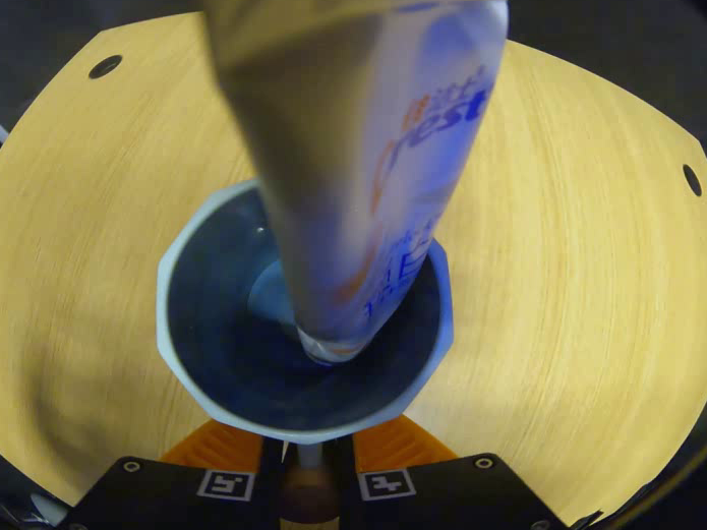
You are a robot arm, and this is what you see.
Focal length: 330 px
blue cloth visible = NO.
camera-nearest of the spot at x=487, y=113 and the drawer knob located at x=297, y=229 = Drawer knob not found.
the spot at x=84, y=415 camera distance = 17.8 cm.
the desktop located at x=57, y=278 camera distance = 20.1 cm.
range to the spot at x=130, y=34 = 27.9 cm.
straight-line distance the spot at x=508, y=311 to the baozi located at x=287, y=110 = Not in view.
